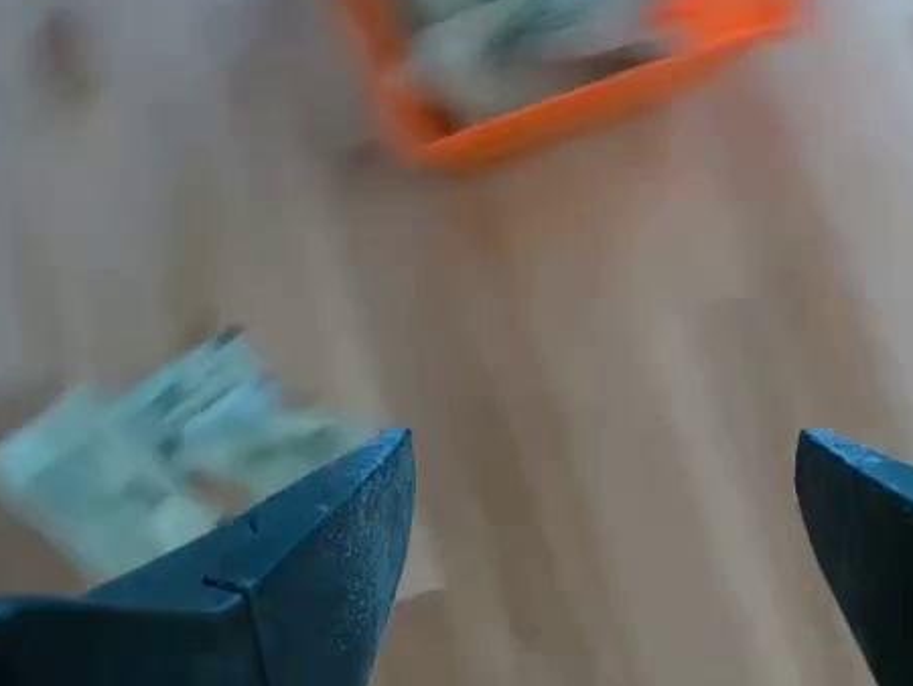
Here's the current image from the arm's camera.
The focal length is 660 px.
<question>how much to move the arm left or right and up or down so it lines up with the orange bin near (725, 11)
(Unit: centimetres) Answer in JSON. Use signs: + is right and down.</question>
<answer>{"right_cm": 4.1, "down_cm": -7.9}</answer>
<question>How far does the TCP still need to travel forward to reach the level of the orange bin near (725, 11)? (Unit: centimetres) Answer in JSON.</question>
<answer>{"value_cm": 12.2}</answer>
